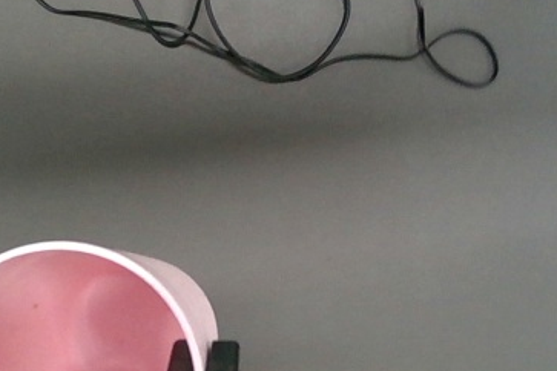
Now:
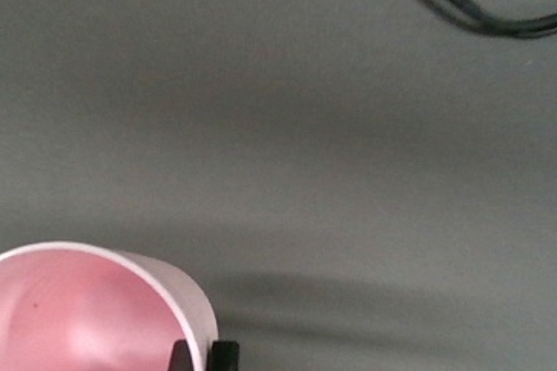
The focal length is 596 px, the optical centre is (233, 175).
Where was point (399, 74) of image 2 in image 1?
[244, 111]
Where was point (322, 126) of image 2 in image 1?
[213, 145]
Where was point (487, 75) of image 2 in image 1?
[285, 102]
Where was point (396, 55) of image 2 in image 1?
[240, 103]
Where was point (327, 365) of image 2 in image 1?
[246, 260]
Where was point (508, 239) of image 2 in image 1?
[315, 177]
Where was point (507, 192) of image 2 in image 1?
[308, 155]
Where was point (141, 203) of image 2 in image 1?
[134, 206]
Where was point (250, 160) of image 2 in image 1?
[183, 171]
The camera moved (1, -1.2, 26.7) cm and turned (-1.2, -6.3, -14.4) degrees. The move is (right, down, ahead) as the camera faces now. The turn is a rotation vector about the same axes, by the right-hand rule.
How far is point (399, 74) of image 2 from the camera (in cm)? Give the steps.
Same point in image 1: (244, 111)
Lens distortion: small
With the camera's turn undone = (244, 111) rotated by (1.2, 6.3, 14.4) degrees = (327, 111)
Shift in x = 327 - 399 = -72 px
Pixels from centre = 327 - 233 = 94 px
Depth = (focal length · move right - pixels from centre · move ahead) / shift = (596 · 1 - 94 · 26.7) / (-72) = (596 - 2509.8) / (-72) = -1913.8 / (-72) = 26.6 cm
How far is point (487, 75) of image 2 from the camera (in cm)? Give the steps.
Same point in image 1: (285, 102)
Lens distortion: small
With the camera's turn undone = (285, 102) rotated by (1.2, 6.3, 14.4) degrees = (370, 112)
Shift in x = 370 - 487 = -117 px
Pixels from centre = 370 - 233 = 137 px
Depth = (focal length · move right - pixels from centre · move ahead) / shift = (596 · 1 - 137 · 26.7) / (-117) = (596 - 3657.9) / (-117) = -3061.9 / (-117) = 26.2 cm
